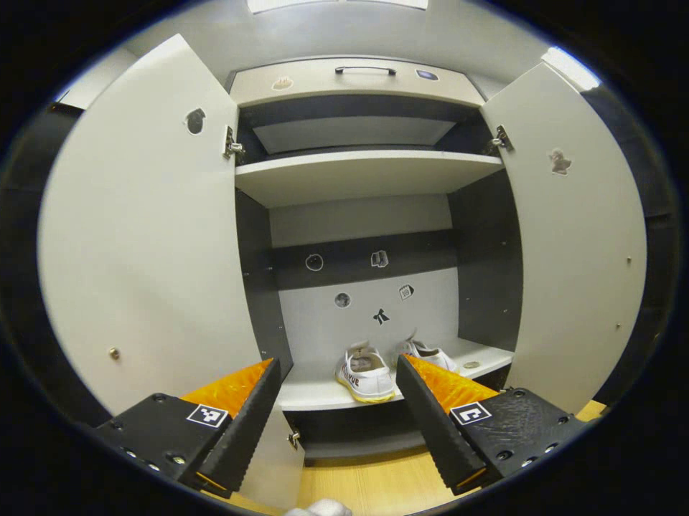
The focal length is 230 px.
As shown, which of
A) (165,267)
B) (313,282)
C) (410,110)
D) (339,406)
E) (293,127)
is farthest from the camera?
(313,282)

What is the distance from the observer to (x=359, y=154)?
0.294m

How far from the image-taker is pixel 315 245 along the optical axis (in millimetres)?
536

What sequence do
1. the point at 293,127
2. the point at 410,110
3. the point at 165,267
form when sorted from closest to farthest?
the point at 165,267, the point at 410,110, the point at 293,127

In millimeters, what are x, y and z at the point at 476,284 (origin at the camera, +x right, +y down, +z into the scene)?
(309, 70, 469)

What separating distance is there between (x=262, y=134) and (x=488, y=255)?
21.67 inches

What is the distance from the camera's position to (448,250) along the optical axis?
55.7cm

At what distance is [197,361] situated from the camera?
0.139 m

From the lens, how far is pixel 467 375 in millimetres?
309

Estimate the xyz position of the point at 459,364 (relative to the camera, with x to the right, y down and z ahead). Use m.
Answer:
(0.231, 0.241, 0.371)

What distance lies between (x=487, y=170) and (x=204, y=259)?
0.462 meters

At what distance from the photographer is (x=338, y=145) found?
508mm

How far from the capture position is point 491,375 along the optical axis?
35.8 centimetres

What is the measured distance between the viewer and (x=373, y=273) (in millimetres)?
545

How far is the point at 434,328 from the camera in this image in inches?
22.00

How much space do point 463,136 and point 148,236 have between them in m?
0.554

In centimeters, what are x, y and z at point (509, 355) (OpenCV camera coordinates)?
(32.1, 21.3, 32.3)

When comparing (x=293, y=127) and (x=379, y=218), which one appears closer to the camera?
(x=293, y=127)

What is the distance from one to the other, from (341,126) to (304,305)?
0.470 meters

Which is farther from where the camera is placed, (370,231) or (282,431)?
(370,231)

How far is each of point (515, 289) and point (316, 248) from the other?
0.440 metres

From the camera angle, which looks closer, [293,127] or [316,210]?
[293,127]

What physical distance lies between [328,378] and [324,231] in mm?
381
